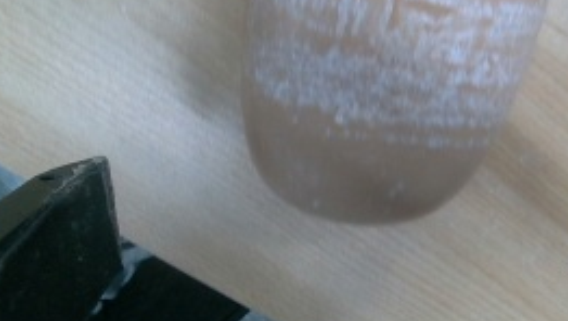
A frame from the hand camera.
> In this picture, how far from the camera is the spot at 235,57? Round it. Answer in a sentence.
The camera's distance to the spot at 235,57 comes out to 5 in.
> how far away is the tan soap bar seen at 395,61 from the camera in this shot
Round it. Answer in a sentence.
From where the picture was taken, the tan soap bar seen at 395,61 is about 3 in away.
